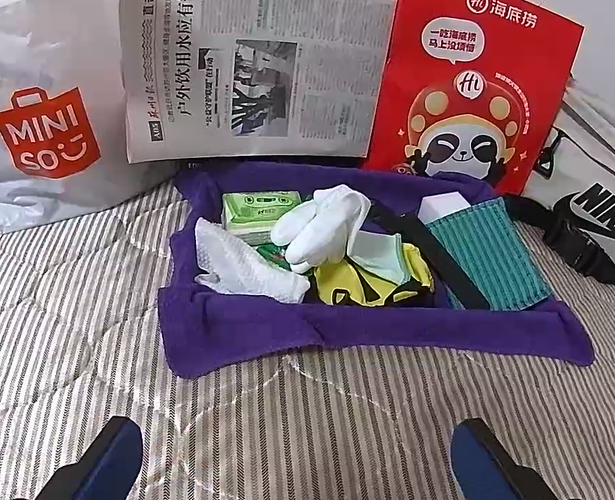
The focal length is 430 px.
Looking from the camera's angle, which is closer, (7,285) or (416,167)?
(7,285)

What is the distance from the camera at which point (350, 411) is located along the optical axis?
0.29 meters

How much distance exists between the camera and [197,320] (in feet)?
0.94

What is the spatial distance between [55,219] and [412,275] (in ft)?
1.21

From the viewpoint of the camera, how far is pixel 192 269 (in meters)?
0.33

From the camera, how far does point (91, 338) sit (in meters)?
0.30

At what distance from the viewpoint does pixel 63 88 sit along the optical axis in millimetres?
292

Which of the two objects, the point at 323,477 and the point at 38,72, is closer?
the point at 323,477

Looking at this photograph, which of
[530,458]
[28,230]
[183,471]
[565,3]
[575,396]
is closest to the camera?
[183,471]

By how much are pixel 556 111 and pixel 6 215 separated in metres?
0.65

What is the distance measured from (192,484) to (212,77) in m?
0.36

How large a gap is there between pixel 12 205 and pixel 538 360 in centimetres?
54.9

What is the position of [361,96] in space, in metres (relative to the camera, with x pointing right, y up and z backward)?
(0.057, 0.166, -0.436)

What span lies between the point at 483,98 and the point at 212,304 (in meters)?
0.37

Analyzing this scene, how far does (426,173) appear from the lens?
495 millimetres

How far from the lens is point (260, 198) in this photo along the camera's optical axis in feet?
1.28

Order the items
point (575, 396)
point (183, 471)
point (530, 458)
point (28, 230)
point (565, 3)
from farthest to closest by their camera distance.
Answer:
1. point (565, 3)
2. point (28, 230)
3. point (575, 396)
4. point (530, 458)
5. point (183, 471)

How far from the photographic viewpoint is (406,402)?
29.6 centimetres

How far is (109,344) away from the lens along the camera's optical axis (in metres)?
0.30

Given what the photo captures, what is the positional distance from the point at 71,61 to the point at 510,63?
1.446 ft

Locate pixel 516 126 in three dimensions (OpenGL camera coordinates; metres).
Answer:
(0.252, 0.157, -0.460)

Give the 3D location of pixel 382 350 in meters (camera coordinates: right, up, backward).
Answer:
(0.060, -0.080, -0.330)

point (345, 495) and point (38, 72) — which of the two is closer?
point (345, 495)
